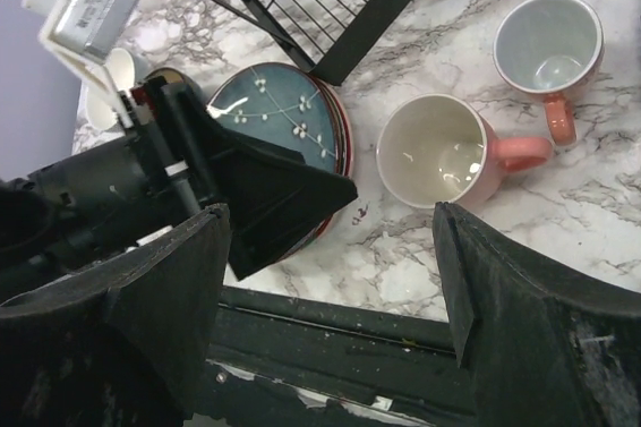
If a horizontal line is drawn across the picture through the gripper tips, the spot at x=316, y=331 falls below it.
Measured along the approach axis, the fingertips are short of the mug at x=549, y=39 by 0.21m.
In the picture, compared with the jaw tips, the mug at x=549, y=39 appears higher.
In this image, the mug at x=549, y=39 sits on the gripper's right.
